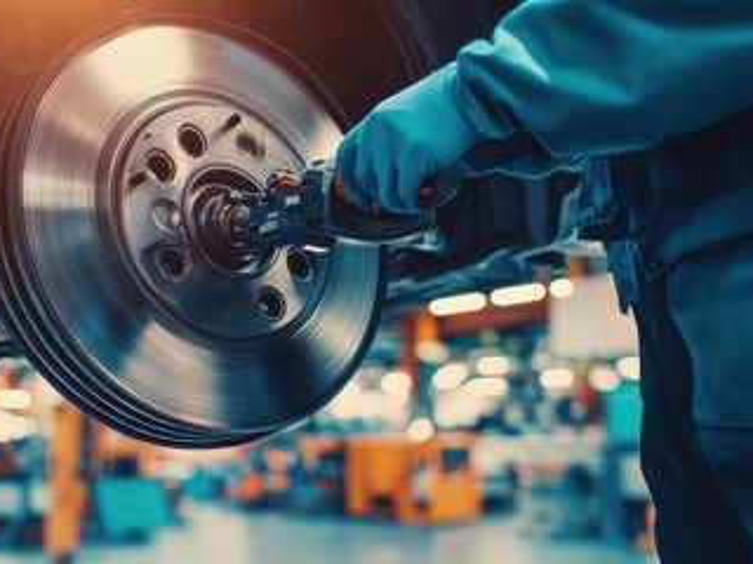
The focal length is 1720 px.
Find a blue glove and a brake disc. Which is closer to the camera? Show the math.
Blue glove: at (405, 144), depth ≈ 110.1 cm
Brake disc: at (151, 250), depth ≈ 133.1 cm
Compare the depths: 110.1 < 133.1
Answer: blue glove
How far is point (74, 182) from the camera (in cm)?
130.3
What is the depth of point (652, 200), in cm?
110.4
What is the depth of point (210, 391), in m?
1.33
